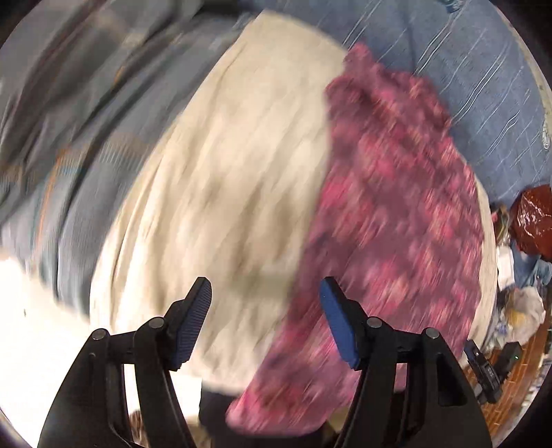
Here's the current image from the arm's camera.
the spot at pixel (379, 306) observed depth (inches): 7
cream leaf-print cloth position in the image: (234, 172)
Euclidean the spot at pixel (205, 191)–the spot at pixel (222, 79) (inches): 5
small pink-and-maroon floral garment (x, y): (390, 220)
